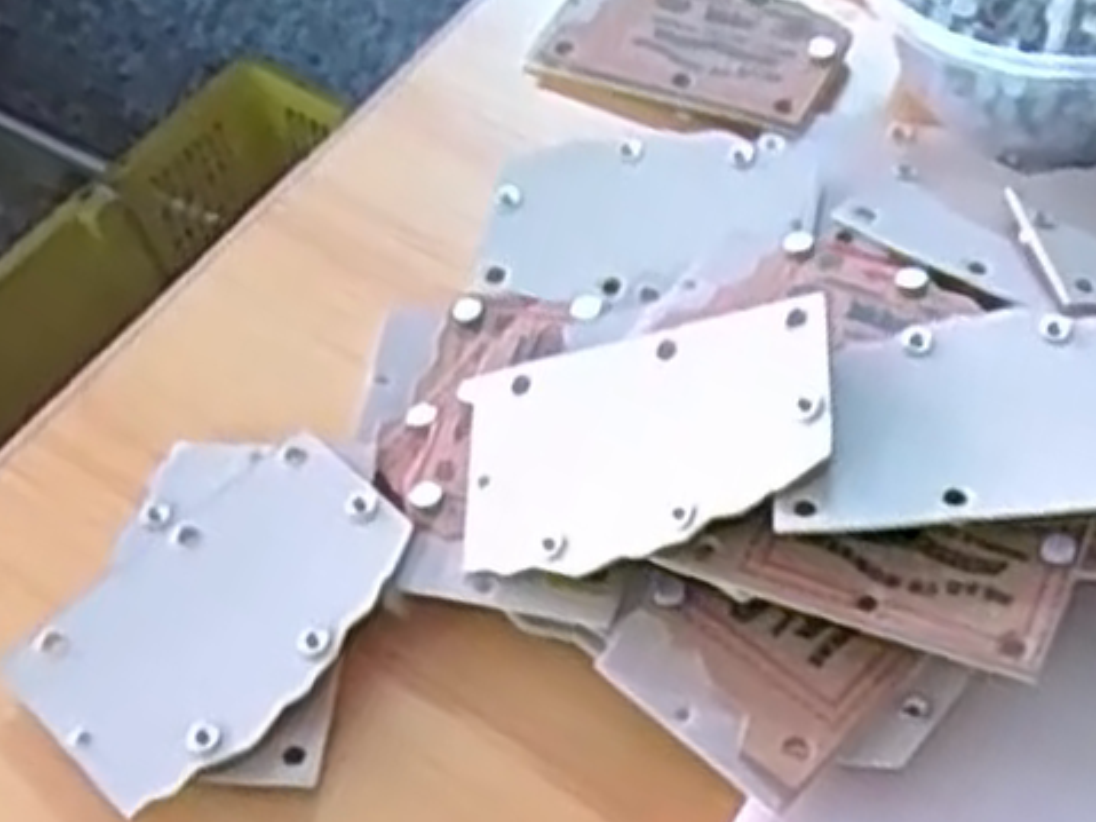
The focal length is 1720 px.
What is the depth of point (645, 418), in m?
0.372
